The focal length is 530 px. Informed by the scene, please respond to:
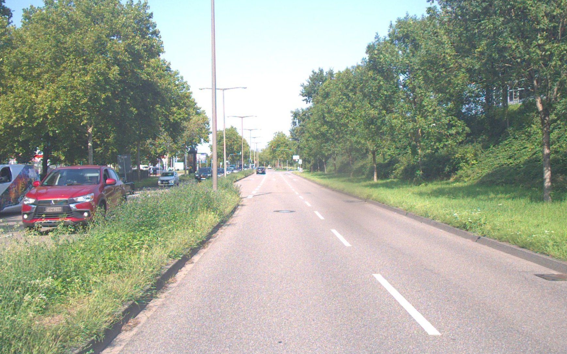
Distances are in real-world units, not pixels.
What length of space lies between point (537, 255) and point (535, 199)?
8.46 m

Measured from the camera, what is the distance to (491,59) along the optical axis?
16.4 m

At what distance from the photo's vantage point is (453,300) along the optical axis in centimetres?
631

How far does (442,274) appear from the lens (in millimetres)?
7868

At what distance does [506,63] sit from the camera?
16119 mm

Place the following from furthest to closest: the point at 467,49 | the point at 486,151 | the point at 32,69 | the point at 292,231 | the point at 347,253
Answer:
the point at 32,69, the point at 486,151, the point at 467,49, the point at 292,231, the point at 347,253

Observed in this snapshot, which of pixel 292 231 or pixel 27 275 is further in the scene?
pixel 292 231

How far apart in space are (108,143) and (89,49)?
2024 cm

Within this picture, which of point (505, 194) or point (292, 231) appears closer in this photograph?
point (292, 231)

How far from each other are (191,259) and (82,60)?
31919 mm

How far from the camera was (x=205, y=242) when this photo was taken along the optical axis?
424 inches

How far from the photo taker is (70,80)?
3633 centimetres

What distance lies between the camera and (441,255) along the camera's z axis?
9.80m

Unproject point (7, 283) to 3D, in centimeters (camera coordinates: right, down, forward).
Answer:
(-254, 93, 487)

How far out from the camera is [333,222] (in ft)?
51.7

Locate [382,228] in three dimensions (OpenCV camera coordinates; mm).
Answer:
(2706, 1324, 14310)

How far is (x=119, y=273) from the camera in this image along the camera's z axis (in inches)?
252

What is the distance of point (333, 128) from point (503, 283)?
51902 millimetres

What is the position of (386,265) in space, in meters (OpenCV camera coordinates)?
(1.71, 1.39, 8.67)

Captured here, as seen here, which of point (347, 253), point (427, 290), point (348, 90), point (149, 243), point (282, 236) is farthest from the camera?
point (348, 90)

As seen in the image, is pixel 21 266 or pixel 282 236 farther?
pixel 282 236

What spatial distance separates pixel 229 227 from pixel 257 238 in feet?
7.45

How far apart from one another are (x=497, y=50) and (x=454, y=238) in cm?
696
